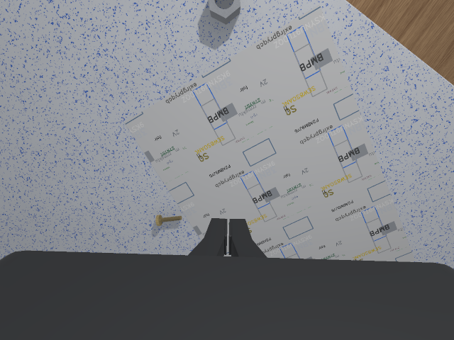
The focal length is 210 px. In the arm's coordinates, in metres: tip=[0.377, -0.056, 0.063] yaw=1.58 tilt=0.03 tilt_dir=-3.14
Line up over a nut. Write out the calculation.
Nut: pixel (224, 14)
Going straight down, the gripper lands at: (229, 171)
Offset right in the image ~ -0.008 m
Offset up in the image ~ 0.139 m
Image right, in the arm's axes = (cos(yaw), sin(yaw)) = (cos(1.58), sin(1.58)) = (-0.009, 1.000)
Image up, in the arm's axes = (-sin(yaw), cos(yaw)) = (-1.000, -0.009)
Move = offset right * image right + offset up * image up = -0.008 * (-0.009, 1.000) + 0.139 * (-1.000, -0.009) = (-0.139, -0.009) m
Goal = tip + move = (0.377, -0.056) + (-0.139, -0.009) = (0.238, -0.065) m
Length of the move = sqrt((-0.139)**2 + (-0.009)**2) = 0.139 m
Lined up to begin with (within 0.02 m)? 0.139 >= 0.02, so no
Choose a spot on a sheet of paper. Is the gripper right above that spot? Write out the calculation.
Sheet of paper: pixel (277, 151)
Going straight down, the gripper lands at: (229, 171)
Offset right in the image ~ 0.049 m
Offset up in the image ~ 0.024 m
Image right, in the arm's axes = (cos(yaw), sin(yaw)) = (cos(1.58), sin(1.58)) = (-0.009, 1.000)
Image up, in the arm's axes = (-sin(yaw), cos(yaw)) = (-1.000, -0.009)
Move = offset right * image right + offset up * image up = 0.049 * (-0.009, 1.000) + 0.024 * (-1.000, -0.009) = (-0.024, 0.049) m
Goal = tip + move = (0.377, -0.056) + (-0.024, 0.049) = (0.353, -0.007) m
Length of the move = sqrt((-0.024)**2 + 0.049**2) = 0.055 m
Lined up (within 0.02 m)? 0.055 >= 0.02, so no
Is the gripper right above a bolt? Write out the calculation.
Bolt: pixel (162, 220)
Going straight down, the gripper lands at: (229, 171)
Offset right in the image ~ -0.073 m
Offset up in the image ~ -0.055 m
Image right, in the arm's axes = (cos(yaw), sin(yaw)) = (cos(1.58), sin(1.58)) = (-0.009, 1.000)
Image up, in the arm's axes = (-sin(yaw), cos(yaw)) = (-1.000, -0.009)
Move = offset right * image right + offset up * image up = -0.073 * (-0.009, 1.000) + (-0.055) * (-1.000, -0.009) = (0.056, -0.073) m
Goal = tip + move = (0.377, -0.056) + (0.056, -0.073) = (0.433, -0.129) m
Length of the move = sqrt(0.056**2 + (-0.073)**2) = 0.092 m
Lined up (within 0.02 m)? 0.092 >= 0.02, so no
